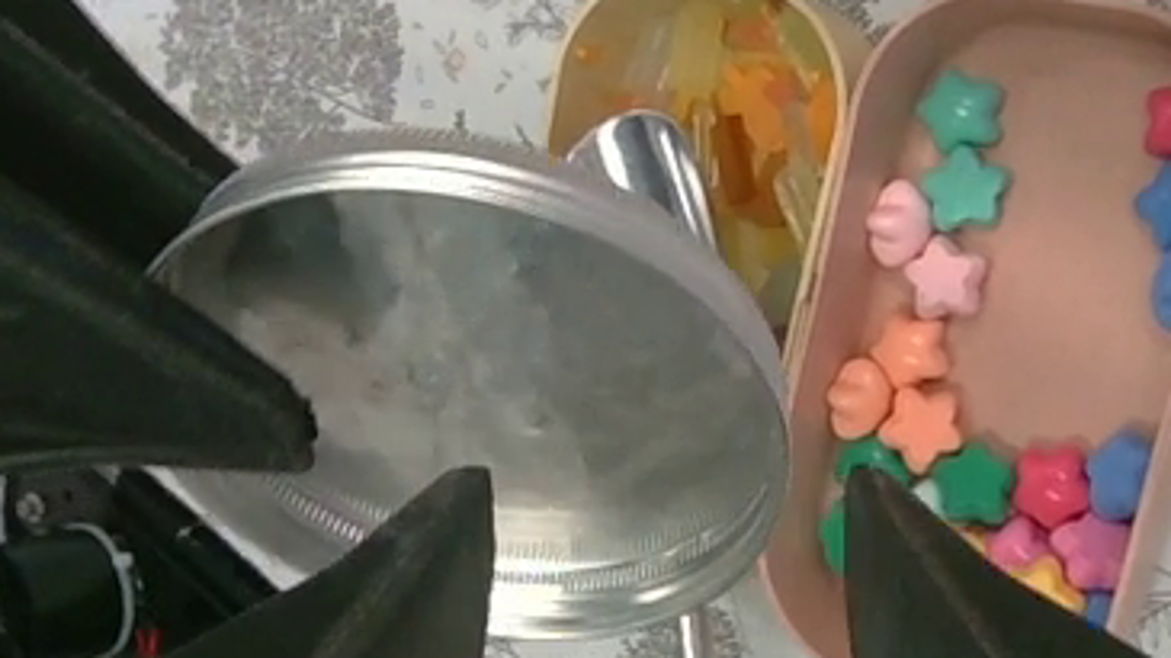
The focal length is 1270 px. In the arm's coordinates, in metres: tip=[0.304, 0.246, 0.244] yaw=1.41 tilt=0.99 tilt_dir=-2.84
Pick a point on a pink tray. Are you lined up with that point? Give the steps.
Pink tray: pixel (1066, 354)
Going straight down, the gripper lands at: (745, 479)
Gap right in the image: about -0.022 m (measured in the arm's xy plane; from this camera angle, the point appears right of the landing spot)
Gap up in the image: about 0.009 m
Image right, in the arm's axes = (cos(yaw), sin(yaw)) = (cos(1.41), sin(1.41)) = (0.160, 0.987)
Image up, in the arm's axes = (-sin(yaw), cos(yaw)) = (-0.987, 0.160)
Move = gap right * image right + gap up * image up = -0.022 * (0.160, 0.987) + 0.009 * (-0.987, 0.160) = (-0.012, -0.020) m
Goal = tip + move = (0.304, 0.246) + (-0.012, -0.020) = (0.292, 0.226) m
Distance to move = sqrt((-0.012)^2 + (-0.020)^2) = 0.023 m
Lined up (within 0.02 m)? 0.023 >= 0.02, so no
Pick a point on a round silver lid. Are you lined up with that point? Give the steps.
Round silver lid: pixel (466, 303)
Going straight down, the gripper lands at: (745, 479)
Gap right in the image: about -0.023 m
Gap up in the image: about 0.024 m
Image right, in the arm's axes = (cos(yaw), sin(yaw)) = (cos(1.41), sin(1.41)) = (0.160, 0.987)
Image up, in the arm's axes = (-sin(yaw), cos(yaw)) = (-0.987, 0.160)
Move = gap right * image right + gap up * image up = -0.023 * (0.160, 0.987) + 0.024 * (-0.987, 0.160) = (-0.027, -0.019) m
Goal = tip + move = (0.304, 0.246) + (-0.027, -0.019) = (0.277, 0.227) m
Distance to move = sqrt((-0.027)^2 + (-0.019)^2) = 0.033 m
Lined up (within 0.02 m)? 0.033 >= 0.02, so no
